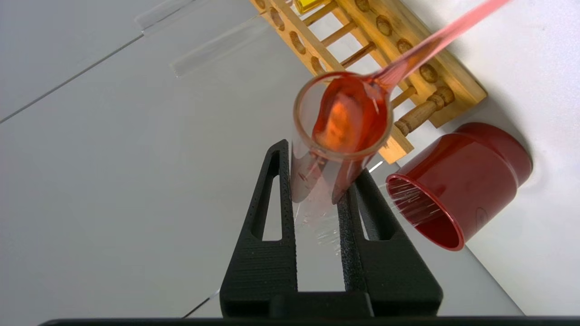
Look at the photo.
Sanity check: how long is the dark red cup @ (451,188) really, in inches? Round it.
Best guess, 4 in.

